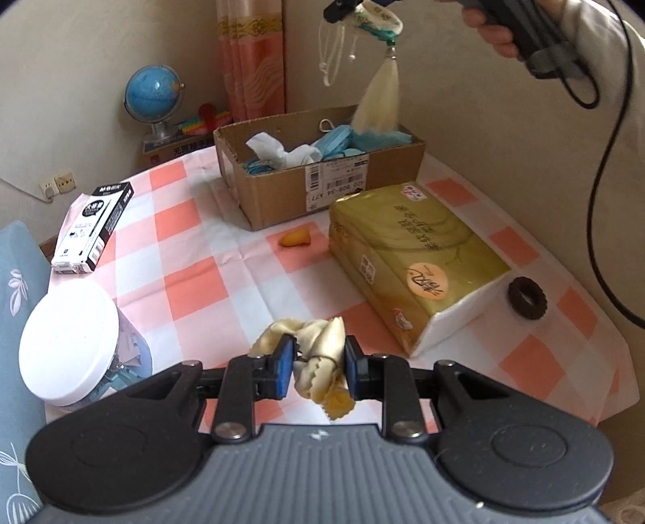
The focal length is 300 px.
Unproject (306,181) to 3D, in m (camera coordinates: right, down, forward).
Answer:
(-0.012, -0.088, 0.287)

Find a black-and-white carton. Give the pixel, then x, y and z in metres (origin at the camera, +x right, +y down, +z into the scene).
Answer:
[93, 225], at (-0.279, -0.056, 0.291)

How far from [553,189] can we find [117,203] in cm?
55.1

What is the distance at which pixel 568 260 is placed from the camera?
0.928 feet

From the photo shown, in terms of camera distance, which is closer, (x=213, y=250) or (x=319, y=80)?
(x=213, y=250)

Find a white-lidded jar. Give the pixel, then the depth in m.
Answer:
(68, 343), 0.143 m

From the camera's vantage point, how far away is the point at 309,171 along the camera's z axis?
279 mm

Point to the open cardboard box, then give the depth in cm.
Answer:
(322, 193), 31.1 cm

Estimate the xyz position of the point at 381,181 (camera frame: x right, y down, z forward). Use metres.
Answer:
(0.073, -0.107, 0.341)

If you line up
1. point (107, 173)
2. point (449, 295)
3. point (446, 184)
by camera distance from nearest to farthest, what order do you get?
1. point (449, 295)
2. point (446, 184)
3. point (107, 173)

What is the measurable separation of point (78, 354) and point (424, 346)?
24.1 cm

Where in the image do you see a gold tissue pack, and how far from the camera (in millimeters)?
(410, 258), 203 millimeters

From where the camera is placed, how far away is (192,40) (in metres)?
0.804

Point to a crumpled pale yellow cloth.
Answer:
[318,350]

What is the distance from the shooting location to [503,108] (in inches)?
11.42

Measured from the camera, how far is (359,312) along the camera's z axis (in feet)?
0.806

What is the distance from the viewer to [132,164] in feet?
3.332

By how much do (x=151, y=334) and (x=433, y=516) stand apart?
253 mm

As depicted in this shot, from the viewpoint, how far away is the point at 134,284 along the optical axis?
0.860 feet

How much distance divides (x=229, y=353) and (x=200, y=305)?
5.6cm

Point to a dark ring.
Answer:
[526, 297]

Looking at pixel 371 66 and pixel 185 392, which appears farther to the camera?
pixel 371 66

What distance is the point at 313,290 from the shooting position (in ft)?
0.855
